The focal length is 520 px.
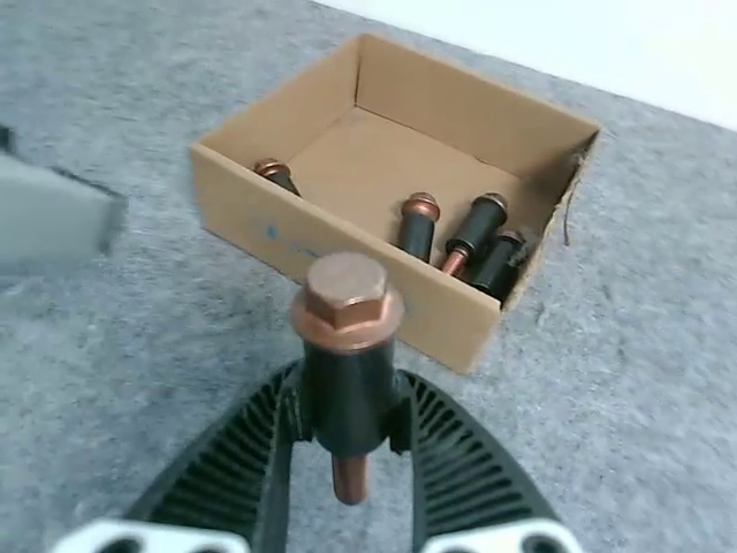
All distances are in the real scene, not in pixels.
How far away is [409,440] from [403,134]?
262 mm

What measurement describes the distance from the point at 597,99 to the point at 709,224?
0.14 m

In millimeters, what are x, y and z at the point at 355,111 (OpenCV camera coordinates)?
(-18, -109, 343)

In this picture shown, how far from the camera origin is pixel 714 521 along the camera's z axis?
0.20 metres

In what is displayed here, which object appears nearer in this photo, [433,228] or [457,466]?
[457,466]

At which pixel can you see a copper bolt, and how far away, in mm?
(347, 300), 89 mm

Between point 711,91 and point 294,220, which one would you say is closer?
point 294,220

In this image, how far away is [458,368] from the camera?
22.8cm

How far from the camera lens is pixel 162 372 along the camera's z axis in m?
0.22

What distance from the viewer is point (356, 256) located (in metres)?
0.10

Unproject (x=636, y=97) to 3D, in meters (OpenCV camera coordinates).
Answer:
(0.201, -0.143, 0.414)

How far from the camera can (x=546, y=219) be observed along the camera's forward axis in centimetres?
30.6

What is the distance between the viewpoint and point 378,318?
9.4cm

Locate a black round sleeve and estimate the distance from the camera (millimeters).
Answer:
[347, 403], 104 millimeters

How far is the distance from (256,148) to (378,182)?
74mm

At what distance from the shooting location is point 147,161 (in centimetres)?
30.6

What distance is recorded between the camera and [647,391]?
0.782 feet

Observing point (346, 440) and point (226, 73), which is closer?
point (346, 440)

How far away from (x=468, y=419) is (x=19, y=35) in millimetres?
453
